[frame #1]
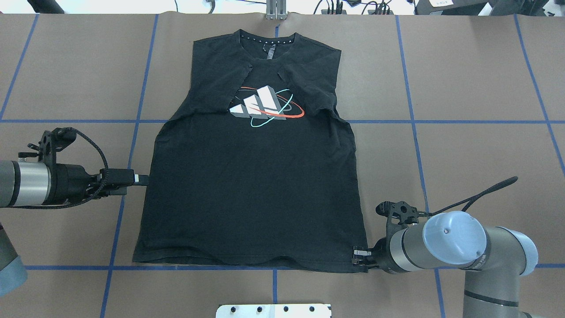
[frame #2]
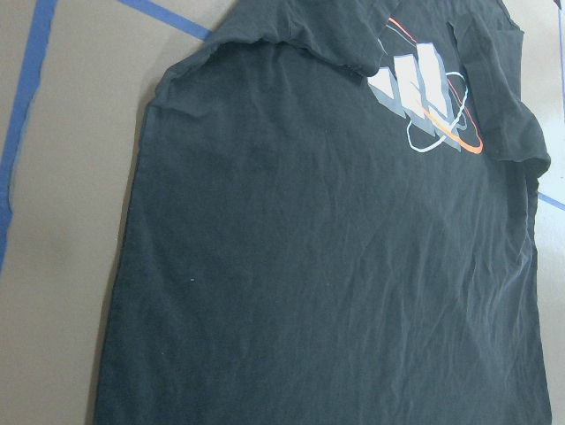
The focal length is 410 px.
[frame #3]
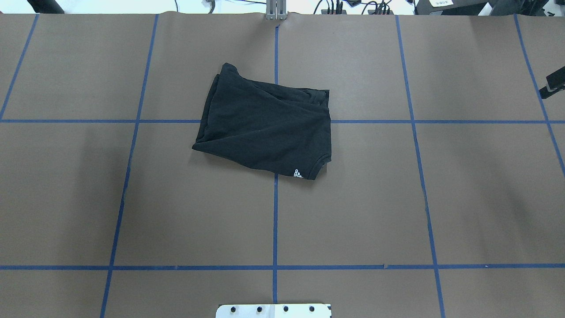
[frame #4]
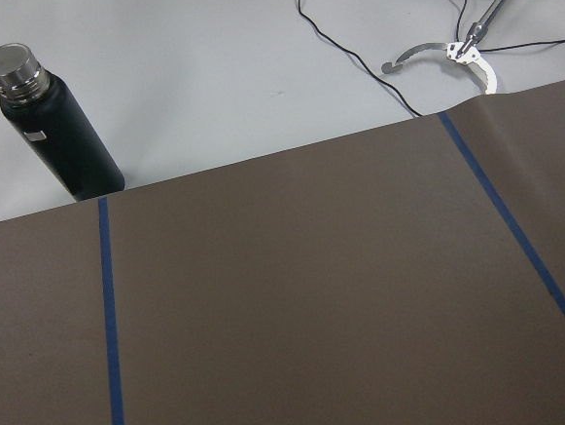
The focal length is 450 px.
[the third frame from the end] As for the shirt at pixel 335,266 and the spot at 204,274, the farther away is the shirt at pixel 335,266.
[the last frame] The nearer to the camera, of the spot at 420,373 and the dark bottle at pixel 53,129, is the spot at 420,373.
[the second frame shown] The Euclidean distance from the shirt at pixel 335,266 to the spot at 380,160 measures 12 centimetres.
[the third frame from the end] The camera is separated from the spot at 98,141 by 24 centimetres.
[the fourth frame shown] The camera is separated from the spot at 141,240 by 47 centimetres.
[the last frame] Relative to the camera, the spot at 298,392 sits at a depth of 38 centimetres.
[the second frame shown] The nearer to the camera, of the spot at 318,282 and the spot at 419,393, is the spot at 318,282.
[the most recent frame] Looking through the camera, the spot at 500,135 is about 51 centimetres away.
